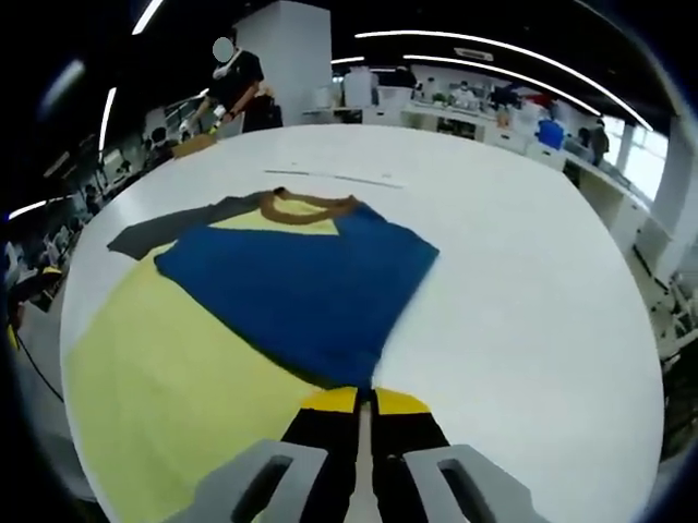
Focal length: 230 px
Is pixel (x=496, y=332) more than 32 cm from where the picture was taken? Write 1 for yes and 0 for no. 0
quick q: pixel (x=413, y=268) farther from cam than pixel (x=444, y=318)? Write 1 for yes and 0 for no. 1
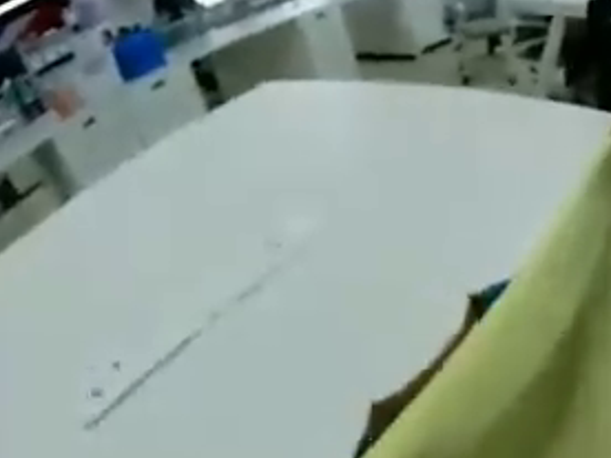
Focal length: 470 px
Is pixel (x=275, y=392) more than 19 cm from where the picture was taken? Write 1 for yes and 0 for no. 1
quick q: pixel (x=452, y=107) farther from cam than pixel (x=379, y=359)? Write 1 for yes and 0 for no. 1
